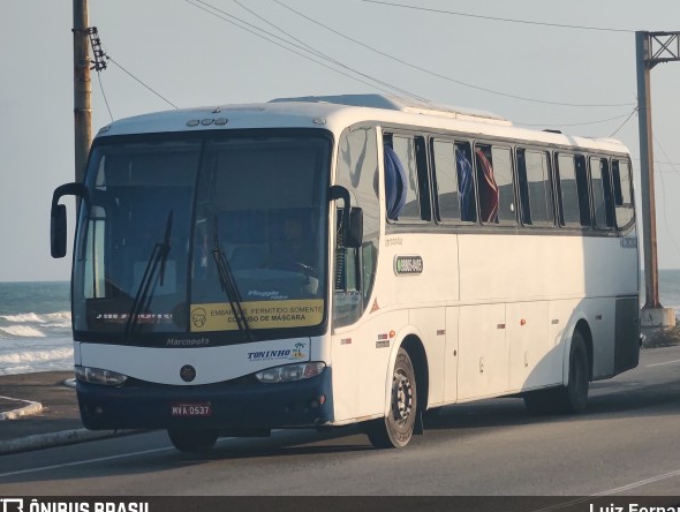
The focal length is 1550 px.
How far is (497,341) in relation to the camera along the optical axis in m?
18.3

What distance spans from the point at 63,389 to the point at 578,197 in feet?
29.2

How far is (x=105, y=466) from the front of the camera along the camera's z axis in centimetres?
1522

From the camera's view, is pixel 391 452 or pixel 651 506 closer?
pixel 651 506

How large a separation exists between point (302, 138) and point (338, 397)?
97.0 inches

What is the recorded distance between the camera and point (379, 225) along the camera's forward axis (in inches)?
610

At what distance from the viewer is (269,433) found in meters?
14.8

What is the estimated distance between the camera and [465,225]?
57.7 feet

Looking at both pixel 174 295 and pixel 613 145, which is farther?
pixel 613 145

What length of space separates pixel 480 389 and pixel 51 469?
5241 millimetres

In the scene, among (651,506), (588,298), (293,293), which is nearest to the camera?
(651,506)

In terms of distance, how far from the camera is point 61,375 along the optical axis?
27.8m

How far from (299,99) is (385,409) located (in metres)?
3.87

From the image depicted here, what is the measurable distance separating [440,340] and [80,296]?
163 inches

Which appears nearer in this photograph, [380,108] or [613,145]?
[380,108]

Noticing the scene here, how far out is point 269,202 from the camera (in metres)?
14.5

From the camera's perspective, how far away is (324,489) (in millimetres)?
12642

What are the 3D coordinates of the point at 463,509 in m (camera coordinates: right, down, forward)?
(0.91, 1.86, 11.41)

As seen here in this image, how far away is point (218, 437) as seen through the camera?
681 inches

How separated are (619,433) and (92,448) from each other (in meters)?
5.89

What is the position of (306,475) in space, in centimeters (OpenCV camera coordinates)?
(-30, 193, 1366)

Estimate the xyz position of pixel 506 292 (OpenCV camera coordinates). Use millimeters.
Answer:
(1999, 436, 18601)

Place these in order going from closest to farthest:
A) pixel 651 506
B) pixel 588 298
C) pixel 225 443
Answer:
pixel 651 506 → pixel 225 443 → pixel 588 298
